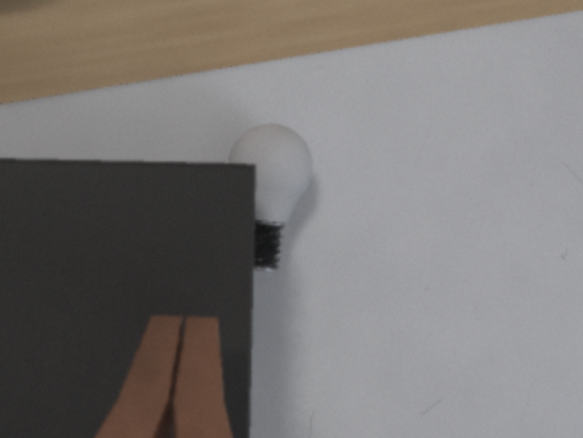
How far is the bulb at column 273, row 183 from where the picture was taken? Report lengths in centimetres.
Answer: Around 18.9 cm
Find the distance between pixel column 266, row 119 and the camera. Report lengths in centimetres.
Answer: Around 21.1 cm
6.4 cm — is pixel column 50, row 406 closer than that to the camera? Answer yes or no.
Answer: No
How long would a straight line from pixel column 224, row 250 to the bulb at column 273, row 183 be? Report lengths in centimetres.
Answer: Around 4.6 cm
Please compare pixel column 458, row 119 and pixel column 224, row 250 and say which is nearer to the camera.
Answer: Pixel column 224, row 250
Which is the far one, pixel column 100, row 309 or pixel column 472, row 105?
Answer: Pixel column 472, row 105
